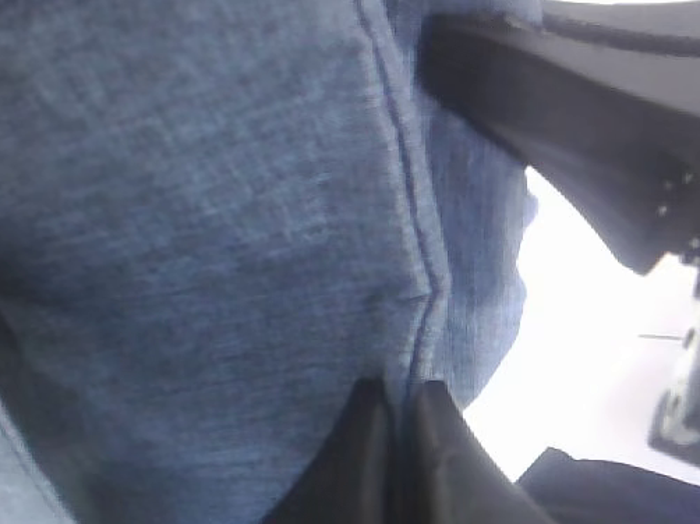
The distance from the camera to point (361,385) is 11.4 cm.
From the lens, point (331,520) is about 7.7 cm away.
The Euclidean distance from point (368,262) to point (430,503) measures 4.3 cm.
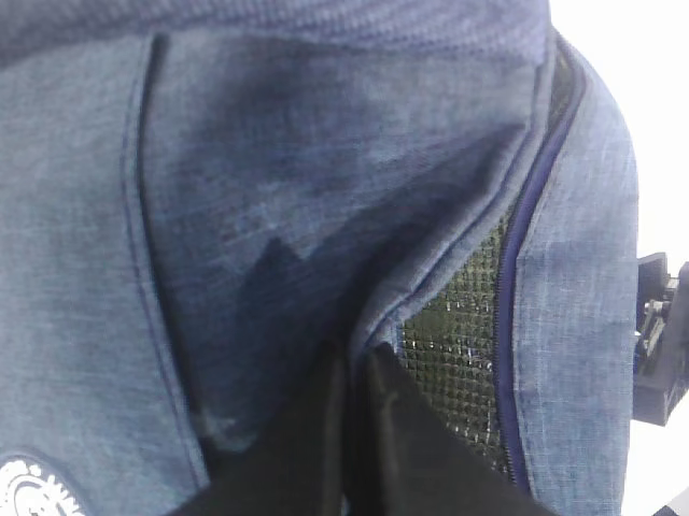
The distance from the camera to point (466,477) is 6.9 cm.
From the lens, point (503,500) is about 6.4 cm away.
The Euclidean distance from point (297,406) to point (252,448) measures 1.3 cm.
